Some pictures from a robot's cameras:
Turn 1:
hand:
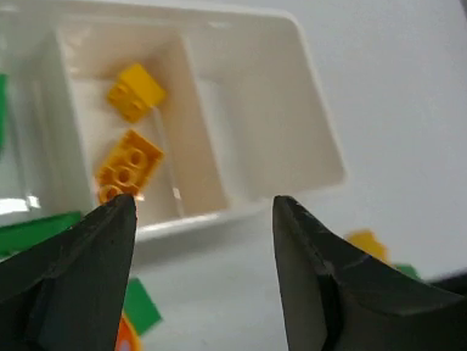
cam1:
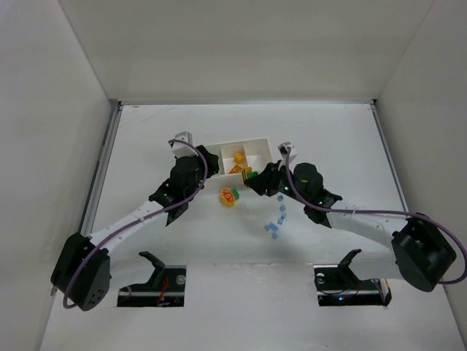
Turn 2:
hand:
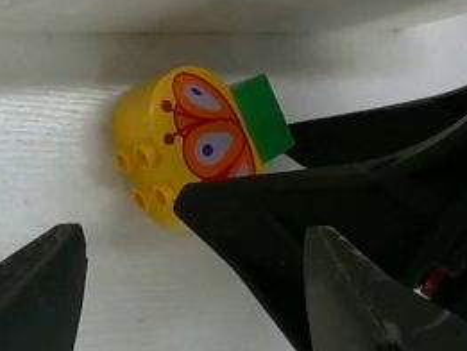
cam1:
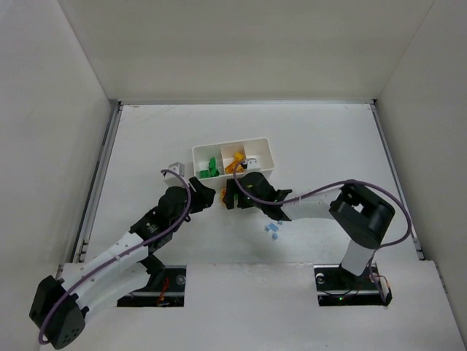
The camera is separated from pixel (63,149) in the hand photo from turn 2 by twenty-six centimetres.
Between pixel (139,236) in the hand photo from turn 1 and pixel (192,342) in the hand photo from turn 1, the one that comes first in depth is pixel (139,236) in the hand photo from turn 1.
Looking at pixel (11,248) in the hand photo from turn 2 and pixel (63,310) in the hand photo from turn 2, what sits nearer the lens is pixel (63,310) in the hand photo from turn 2.
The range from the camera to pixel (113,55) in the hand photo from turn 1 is thirty-three centimetres.
